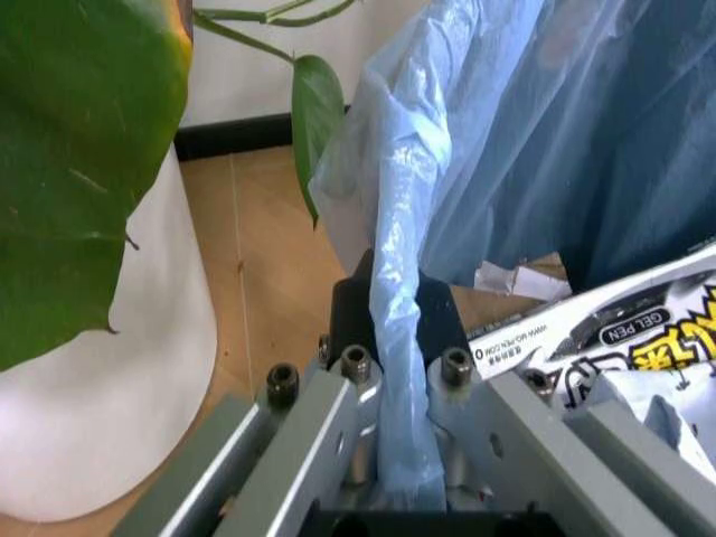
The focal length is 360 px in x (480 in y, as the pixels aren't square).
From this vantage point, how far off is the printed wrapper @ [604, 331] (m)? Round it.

about 0.15 m

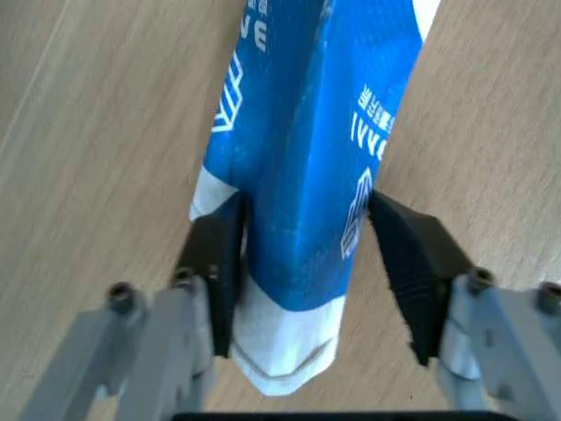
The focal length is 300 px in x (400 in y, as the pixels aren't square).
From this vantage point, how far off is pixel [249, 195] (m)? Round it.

about 0.13 m

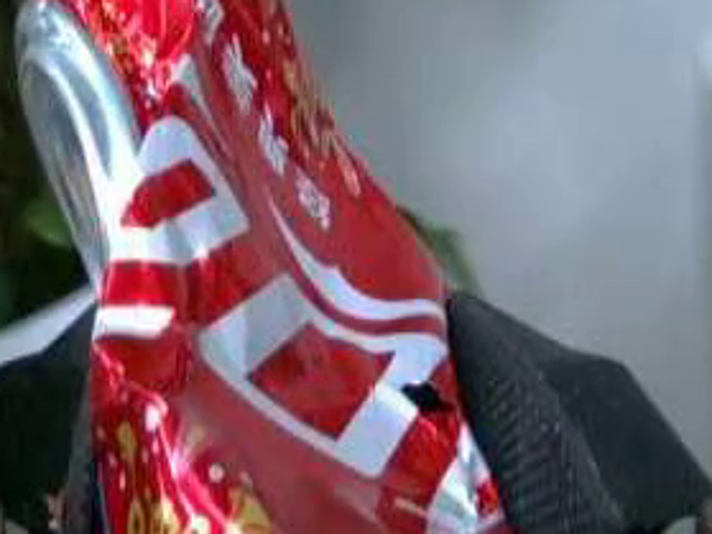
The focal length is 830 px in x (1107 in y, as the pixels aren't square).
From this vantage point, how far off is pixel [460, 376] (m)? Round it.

about 0.13 m

